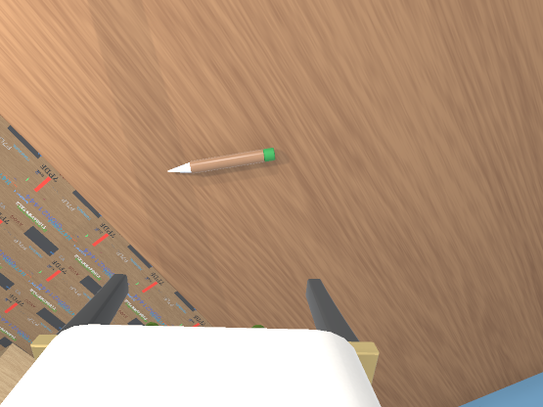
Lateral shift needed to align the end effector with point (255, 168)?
Right by 3.1 centimetres
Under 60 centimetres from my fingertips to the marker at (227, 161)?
Yes
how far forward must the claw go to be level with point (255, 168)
29.9 centimetres
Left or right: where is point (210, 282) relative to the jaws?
Left
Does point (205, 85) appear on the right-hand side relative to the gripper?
No
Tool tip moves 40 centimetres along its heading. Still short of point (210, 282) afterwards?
No
